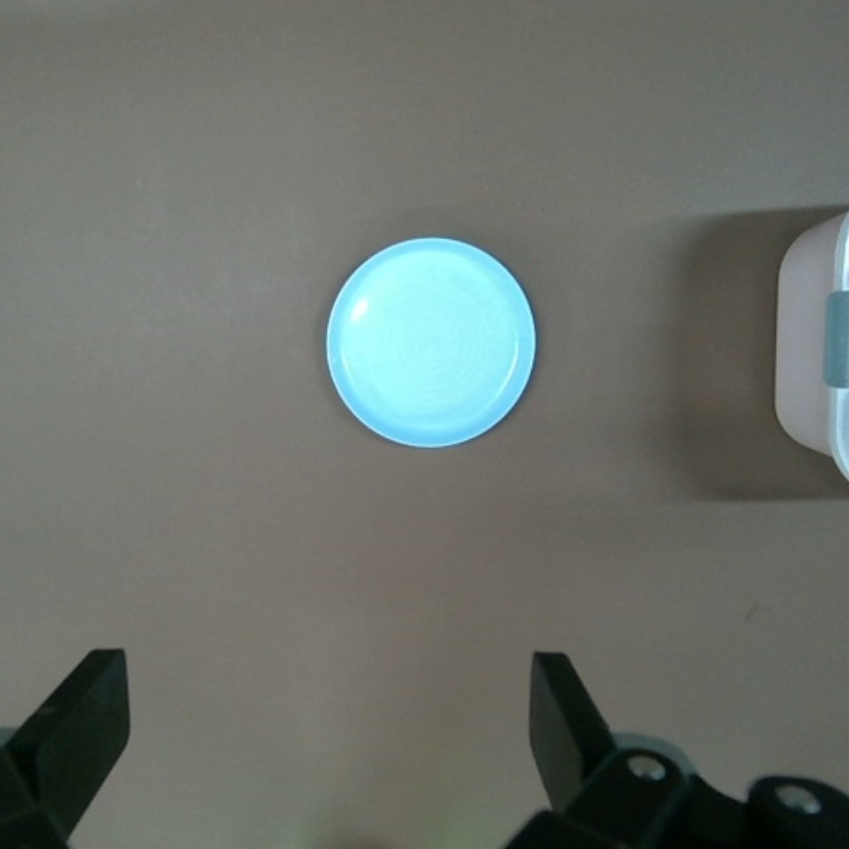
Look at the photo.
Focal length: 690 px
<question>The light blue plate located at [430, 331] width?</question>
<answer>~18.6cm</answer>
